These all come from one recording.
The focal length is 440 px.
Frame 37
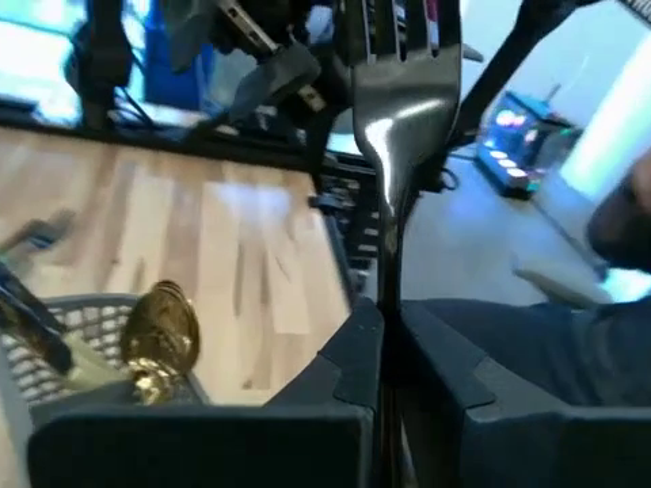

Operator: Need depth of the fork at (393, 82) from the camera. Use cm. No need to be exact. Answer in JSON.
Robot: {"estimate_cm": 11}
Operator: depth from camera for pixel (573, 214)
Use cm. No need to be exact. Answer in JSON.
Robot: {"estimate_cm": 316}
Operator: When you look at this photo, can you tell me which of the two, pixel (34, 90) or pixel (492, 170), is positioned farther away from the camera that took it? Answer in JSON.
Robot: {"estimate": "pixel (492, 170)"}
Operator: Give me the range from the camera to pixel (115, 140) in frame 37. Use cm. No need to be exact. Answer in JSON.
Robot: {"estimate_cm": 74}
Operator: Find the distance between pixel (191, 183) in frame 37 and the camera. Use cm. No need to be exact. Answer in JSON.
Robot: {"estimate_cm": 72}
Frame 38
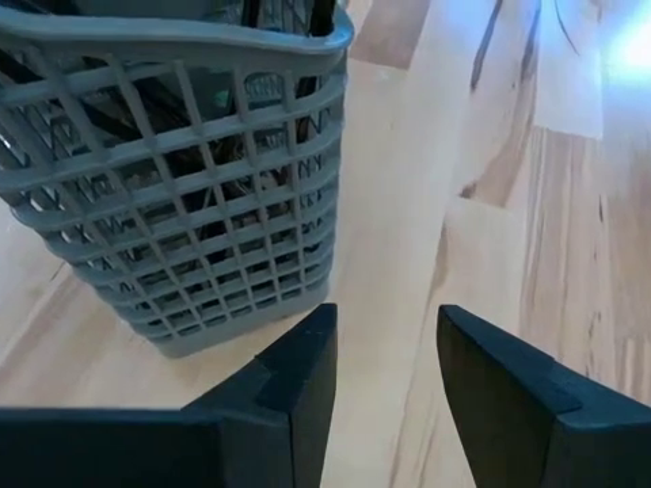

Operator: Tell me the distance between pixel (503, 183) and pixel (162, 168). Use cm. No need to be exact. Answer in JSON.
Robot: {"estimate_cm": 21}
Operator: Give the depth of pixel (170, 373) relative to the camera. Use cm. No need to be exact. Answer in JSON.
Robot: {"estimate_cm": 20}
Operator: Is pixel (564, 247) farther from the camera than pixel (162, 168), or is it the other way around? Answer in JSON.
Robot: {"estimate": "pixel (564, 247)"}
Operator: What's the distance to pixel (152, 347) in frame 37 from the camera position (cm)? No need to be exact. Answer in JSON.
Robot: {"estimate_cm": 27}
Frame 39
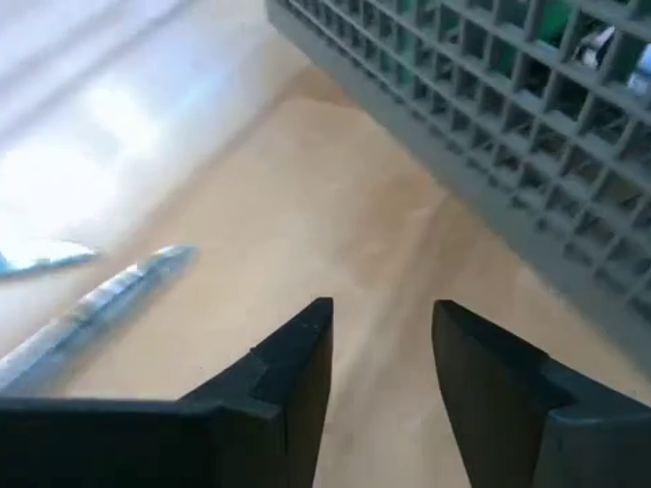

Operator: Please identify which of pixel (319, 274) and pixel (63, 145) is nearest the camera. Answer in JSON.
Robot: {"estimate": "pixel (319, 274)"}
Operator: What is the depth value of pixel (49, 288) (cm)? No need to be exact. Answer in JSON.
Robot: {"estimate_cm": 18}
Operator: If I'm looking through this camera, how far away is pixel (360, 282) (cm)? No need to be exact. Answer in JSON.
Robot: {"estimate_cm": 17}
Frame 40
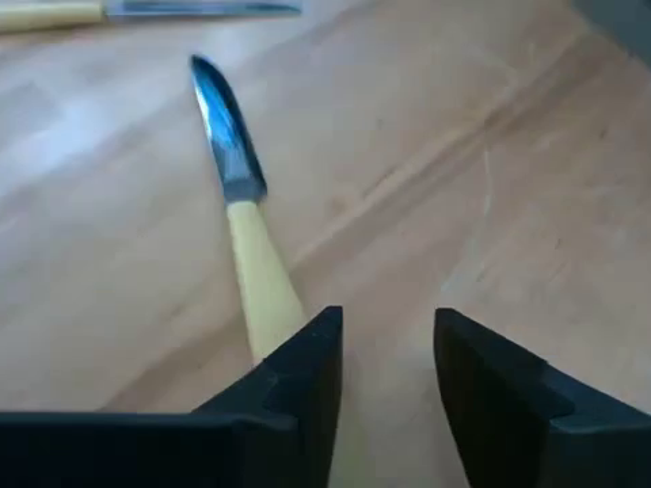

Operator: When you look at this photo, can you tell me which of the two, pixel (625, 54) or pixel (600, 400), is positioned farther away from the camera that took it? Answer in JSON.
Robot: {"estimate": "pixel (625, 54)"}
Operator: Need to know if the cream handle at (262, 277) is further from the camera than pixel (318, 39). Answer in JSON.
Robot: {"estimate": false}
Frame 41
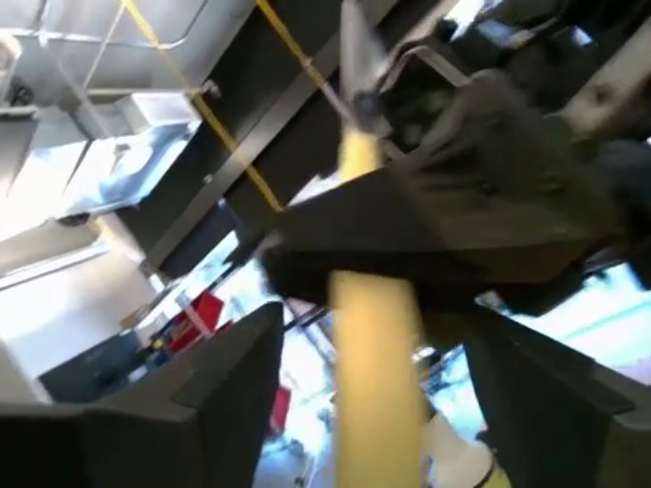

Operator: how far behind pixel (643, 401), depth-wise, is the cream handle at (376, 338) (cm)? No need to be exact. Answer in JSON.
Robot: {"estimate_cm": 3}
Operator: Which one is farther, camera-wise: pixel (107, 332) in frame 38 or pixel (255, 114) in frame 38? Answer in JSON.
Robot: {"estimate": "pixel (107, 332) in frame 38"}
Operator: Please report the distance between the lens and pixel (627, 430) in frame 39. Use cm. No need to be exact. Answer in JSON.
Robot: {"estimate_cm": 4}
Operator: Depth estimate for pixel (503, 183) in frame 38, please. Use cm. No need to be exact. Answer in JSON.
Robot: {"estimate_cm": 26}
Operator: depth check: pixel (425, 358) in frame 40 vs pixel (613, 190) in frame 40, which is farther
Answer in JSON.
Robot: {"estimate": "pixel (613, 190) in frame 40"}
